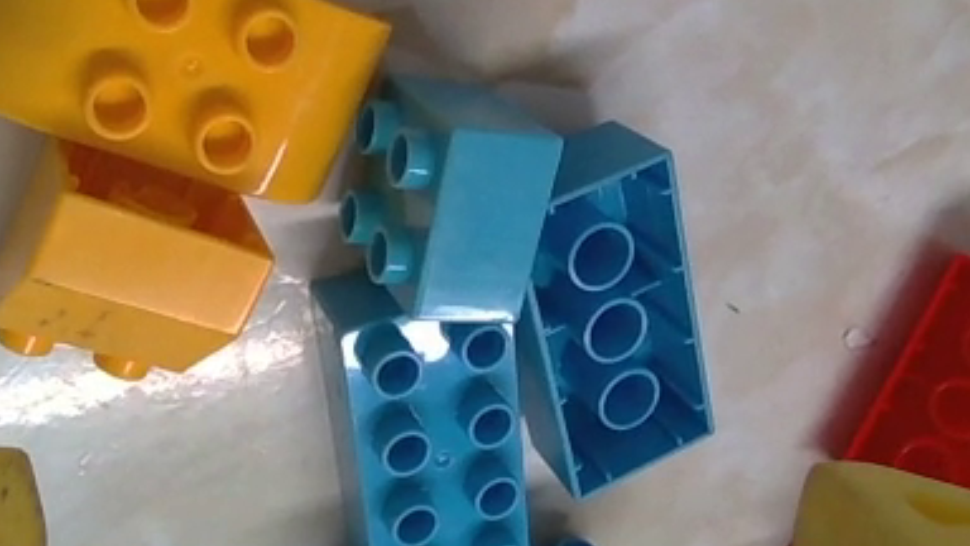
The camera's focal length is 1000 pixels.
Someone behind the camera is looking at the blue brick near (612, 360). Which way should they turn their head to see the yellow lego near (102, 31), left or right? Left.
If this photo were rotated 90 degrees clockwise, would the yellow lego near (102, 31) be below or above the blue brick near (612, 360)? Above.
With pixel rows counted downward from the top edge, which has the smaller row number, the yellow lego near (102, 31) or the blue brick near (612, 360)? The yellow lego.
